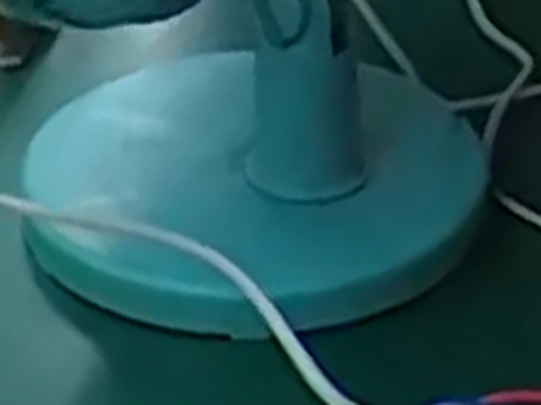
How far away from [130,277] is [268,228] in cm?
6.4

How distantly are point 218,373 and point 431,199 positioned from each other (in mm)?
124

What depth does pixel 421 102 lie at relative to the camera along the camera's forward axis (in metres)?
0.64

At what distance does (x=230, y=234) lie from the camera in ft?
1.97

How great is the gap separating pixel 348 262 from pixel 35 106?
0.781 ft

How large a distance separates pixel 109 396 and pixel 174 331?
0.123ft

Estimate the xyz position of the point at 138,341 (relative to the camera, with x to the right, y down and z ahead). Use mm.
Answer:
(-52, 54, 572)

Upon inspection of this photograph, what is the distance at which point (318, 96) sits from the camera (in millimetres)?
587

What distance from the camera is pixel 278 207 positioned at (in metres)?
0.60

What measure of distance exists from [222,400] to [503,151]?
245mm

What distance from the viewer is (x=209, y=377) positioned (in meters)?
0.55

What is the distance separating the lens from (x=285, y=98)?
1.925 feet

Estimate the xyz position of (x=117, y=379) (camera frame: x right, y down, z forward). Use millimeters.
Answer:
(-60, 69, 572)

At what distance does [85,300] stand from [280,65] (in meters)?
0.12

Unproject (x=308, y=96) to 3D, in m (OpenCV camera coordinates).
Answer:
(0.015, -0.043, 0.586)

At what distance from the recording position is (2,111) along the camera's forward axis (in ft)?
2.49

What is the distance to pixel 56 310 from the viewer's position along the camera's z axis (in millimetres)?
591

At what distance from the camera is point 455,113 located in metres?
0.66
